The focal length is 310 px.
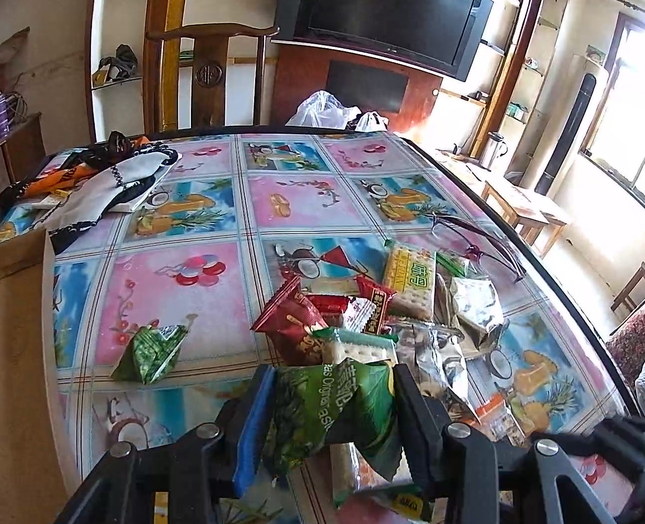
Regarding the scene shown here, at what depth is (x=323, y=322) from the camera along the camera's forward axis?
0.195 meters

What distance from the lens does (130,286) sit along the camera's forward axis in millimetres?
231

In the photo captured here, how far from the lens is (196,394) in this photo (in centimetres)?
17.5

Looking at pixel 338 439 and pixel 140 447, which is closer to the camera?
pixel 338 439

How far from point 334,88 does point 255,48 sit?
479 mm

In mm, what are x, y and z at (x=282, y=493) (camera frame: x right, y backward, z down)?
(-25, -137, 131)

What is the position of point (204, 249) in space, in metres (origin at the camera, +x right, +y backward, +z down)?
(-0.113, -0.278, -0.013)

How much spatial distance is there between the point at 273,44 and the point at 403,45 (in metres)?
0.676

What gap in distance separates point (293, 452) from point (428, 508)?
86 millimetres

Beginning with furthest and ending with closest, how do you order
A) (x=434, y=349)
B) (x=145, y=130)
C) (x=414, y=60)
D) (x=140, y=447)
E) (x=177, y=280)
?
(x=414, y=60) → (x=145, y=130) → (x=177, y=280) → (x=434, y=349) → (x=140, y=447)

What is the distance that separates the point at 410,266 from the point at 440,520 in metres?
0.217

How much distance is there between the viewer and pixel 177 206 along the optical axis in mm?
332

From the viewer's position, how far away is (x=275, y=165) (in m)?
0.443

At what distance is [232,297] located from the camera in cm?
24.2

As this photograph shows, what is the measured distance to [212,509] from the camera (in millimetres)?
46

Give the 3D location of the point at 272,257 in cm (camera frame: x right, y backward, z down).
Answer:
(-4.7, -28.6, -0.5)

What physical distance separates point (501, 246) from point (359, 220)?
18.6 centimetres

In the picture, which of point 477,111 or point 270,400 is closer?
point 270,400

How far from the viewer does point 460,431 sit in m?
0.070

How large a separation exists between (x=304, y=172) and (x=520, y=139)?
2.492 meters

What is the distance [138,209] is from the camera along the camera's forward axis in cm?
31.8

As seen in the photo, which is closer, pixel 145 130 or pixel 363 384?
pixel 363 384

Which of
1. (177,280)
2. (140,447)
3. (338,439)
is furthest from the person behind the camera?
(177,280)
